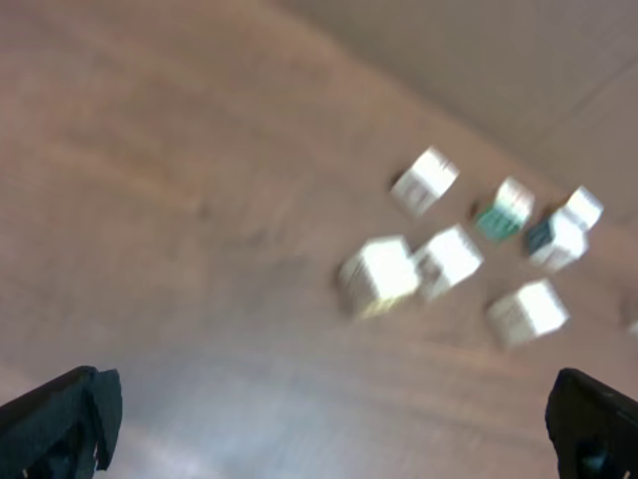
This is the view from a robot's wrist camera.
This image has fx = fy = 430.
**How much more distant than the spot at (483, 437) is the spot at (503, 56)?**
0.148 meters

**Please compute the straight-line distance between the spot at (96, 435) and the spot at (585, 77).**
0.458 meters

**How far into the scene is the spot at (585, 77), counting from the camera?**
0.391 meters

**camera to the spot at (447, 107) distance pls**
0.450 meters

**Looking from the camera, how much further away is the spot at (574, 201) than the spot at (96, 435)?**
0.301 meters

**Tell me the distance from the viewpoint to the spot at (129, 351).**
0.193 meters

